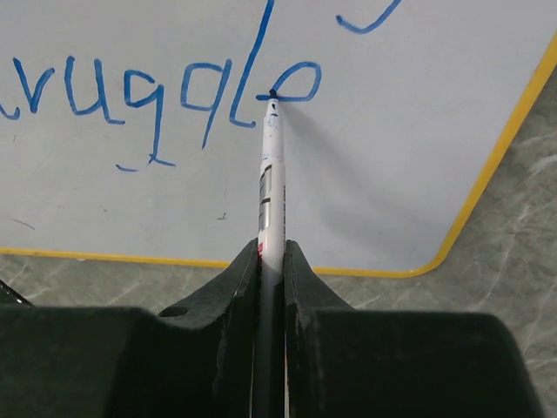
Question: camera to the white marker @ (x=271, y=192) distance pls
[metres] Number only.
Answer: 0.127

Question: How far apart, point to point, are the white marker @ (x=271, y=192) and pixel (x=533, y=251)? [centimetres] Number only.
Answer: 18.7

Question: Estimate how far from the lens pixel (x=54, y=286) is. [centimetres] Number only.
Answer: 30.1

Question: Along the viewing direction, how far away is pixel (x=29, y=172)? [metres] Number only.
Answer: 0.186

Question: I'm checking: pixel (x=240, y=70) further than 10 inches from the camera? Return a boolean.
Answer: false

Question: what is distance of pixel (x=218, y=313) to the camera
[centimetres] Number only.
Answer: 7.6

